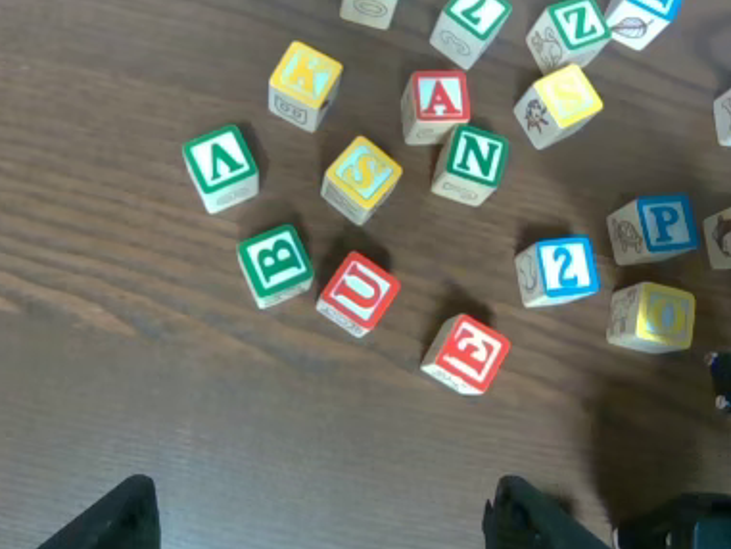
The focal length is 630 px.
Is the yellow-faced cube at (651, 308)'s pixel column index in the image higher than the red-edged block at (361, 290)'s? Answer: yes
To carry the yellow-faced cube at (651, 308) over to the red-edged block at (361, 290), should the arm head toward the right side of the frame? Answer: no
